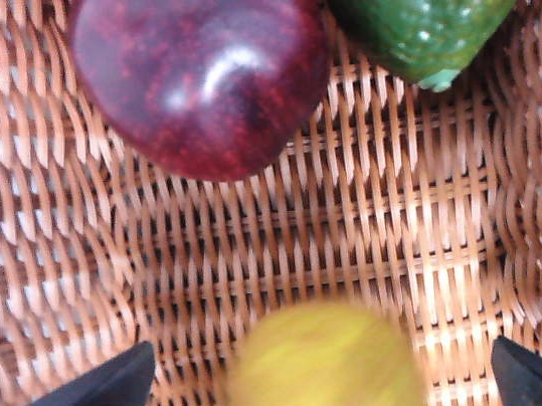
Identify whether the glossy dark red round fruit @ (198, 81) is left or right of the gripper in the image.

Left.

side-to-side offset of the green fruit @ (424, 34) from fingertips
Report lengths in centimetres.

Right: 2cm.

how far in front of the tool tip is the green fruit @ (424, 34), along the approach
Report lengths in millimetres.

15mm.

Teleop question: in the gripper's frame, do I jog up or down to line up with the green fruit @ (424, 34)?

Up.

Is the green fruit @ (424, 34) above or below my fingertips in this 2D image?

Above.

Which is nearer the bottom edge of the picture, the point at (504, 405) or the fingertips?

The point at (504, 405).

